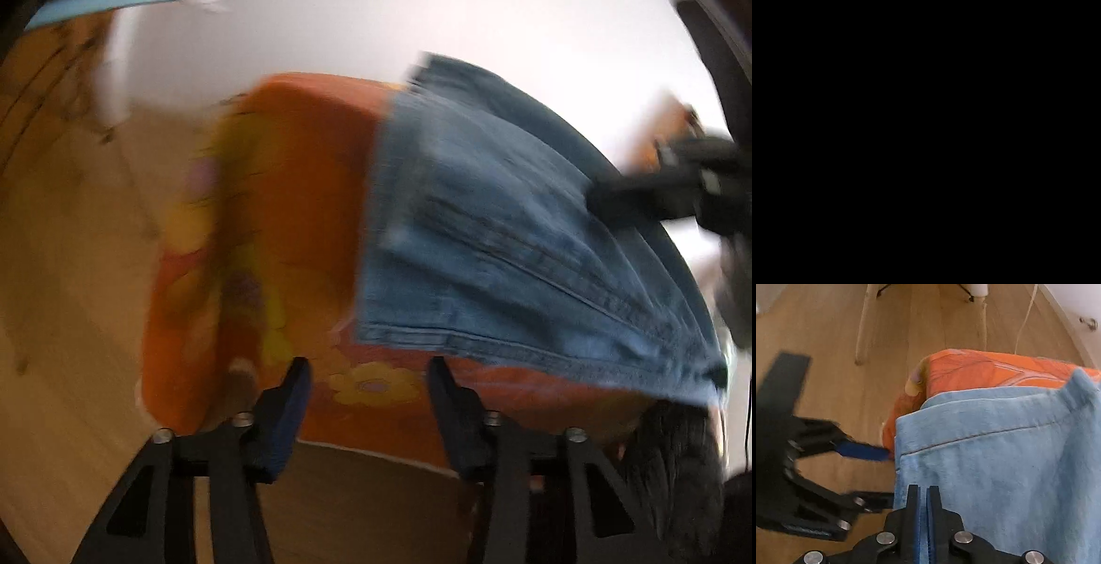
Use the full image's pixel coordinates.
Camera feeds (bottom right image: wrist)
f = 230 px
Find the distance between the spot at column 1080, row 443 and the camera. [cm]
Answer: In camera coordinates, the spot at column 1080, row 443 has a depth of 12.2 centimeters.
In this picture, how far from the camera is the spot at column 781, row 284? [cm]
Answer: The z-distance from the camera to the spot at column 781, row 284 is 79.1 centimeters.
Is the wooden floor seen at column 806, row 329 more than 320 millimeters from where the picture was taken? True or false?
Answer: true
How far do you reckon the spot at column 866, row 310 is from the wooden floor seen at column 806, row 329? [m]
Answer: Going straight from the spot at column 866, row 310 to the wooden floor seen at column 806, row 329 covers 0.346 meters.
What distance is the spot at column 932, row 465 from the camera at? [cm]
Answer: From the viewpoint of this photo, the spot at column 932, row 465 is 13.5 centimeters away.
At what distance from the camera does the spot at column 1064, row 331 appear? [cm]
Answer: The range from the camera to the spot at column 1064, row 331 is 78.8 centimeters.
